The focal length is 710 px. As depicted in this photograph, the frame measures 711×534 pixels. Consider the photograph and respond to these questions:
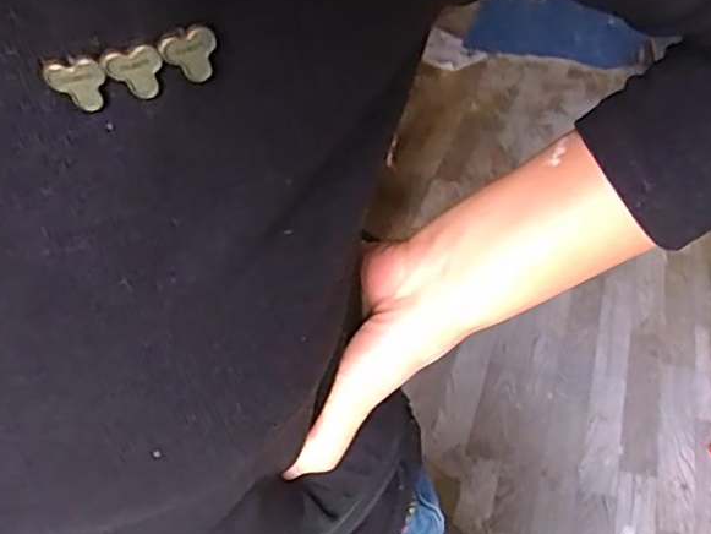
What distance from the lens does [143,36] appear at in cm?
17.3

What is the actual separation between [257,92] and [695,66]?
0.187 metres

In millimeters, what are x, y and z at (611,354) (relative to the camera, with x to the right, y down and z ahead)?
(672, 227, 1780)

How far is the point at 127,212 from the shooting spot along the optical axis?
19.2 cm

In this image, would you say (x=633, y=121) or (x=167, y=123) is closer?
(x=167, y=123)

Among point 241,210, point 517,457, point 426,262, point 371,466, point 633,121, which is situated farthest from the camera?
point 517,457

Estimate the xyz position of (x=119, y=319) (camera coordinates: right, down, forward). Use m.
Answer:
(-0.060, 0.015, 0.201)

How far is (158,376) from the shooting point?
210mm

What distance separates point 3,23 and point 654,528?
1527 mm

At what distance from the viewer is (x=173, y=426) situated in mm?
215

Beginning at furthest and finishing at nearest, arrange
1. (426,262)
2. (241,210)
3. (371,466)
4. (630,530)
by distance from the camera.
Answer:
(630,530)
(371,466)
(426,262)
(241,210)

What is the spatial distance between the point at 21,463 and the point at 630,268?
6.798 feet

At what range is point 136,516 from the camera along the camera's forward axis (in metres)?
0.237

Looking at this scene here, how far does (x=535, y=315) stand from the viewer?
193.4 cm

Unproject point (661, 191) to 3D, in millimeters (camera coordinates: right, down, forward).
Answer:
(131, -33, 293)

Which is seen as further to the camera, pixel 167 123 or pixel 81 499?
pixel 81 499

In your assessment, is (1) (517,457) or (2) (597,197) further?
(1) (517,457)

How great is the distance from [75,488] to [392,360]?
0.511 ft

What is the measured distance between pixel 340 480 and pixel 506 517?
118.1 cm

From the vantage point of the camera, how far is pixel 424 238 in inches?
13.50

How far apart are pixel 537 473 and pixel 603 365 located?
1.316 feet

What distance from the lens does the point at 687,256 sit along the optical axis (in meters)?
2.086

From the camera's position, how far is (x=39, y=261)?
0.190 m
